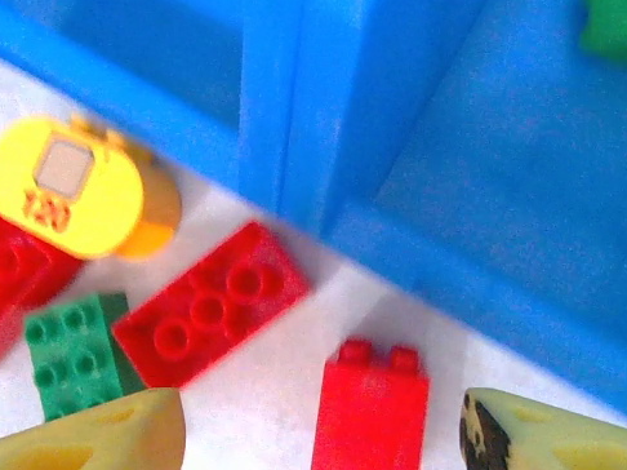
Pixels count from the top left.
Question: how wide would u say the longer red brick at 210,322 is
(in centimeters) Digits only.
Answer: 3.1

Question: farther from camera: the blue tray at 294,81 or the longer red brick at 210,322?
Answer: longer red brick

